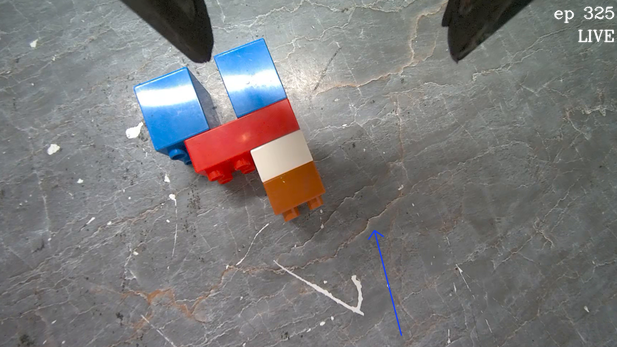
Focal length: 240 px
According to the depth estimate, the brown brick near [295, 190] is 0.137 m from the camera.
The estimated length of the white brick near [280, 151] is 0.031 m.
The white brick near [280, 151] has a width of 0.019 m.
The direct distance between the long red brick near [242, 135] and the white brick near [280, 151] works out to 0.023 m.
